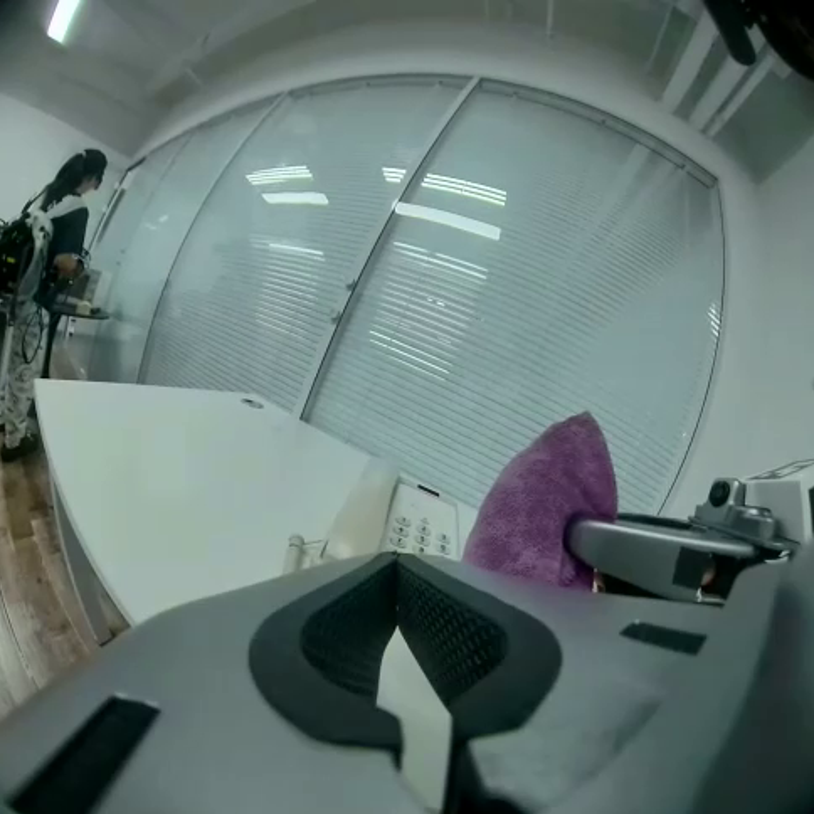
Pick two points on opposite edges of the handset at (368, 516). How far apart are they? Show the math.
Real size ≈ 5.0 cm
Opposite edges: (343, 506), (385, 524)
Size in pixels = √((385 − 343)² + (524 − 506)²) = 46 px
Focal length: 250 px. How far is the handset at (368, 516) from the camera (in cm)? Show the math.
Distance from the camera = focal length × real size ÷ size in pixels = 250 × 5.0 ÷ 46 = 27.2 cm
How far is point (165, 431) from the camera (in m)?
0.325
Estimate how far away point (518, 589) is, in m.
0.071
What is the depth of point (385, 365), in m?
0.692
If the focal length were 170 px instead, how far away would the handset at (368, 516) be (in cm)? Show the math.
Distance from the camera = focal length × real size ÷ size in pixels = 170 × 5.0 ÷ 46 = 18.5 cm
